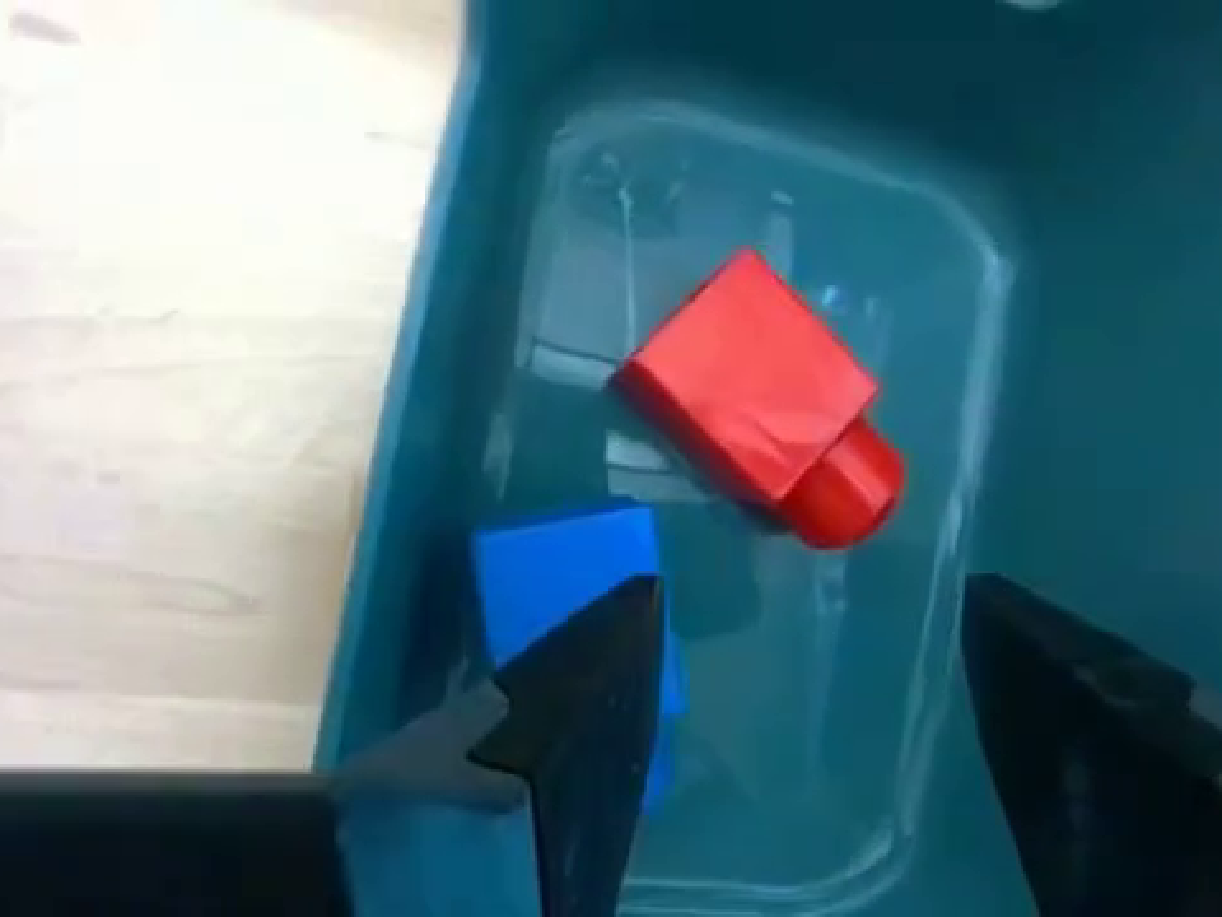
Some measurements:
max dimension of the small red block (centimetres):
5.7
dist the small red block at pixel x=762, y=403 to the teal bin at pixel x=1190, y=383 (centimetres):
8.0
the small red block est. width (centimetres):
3.8
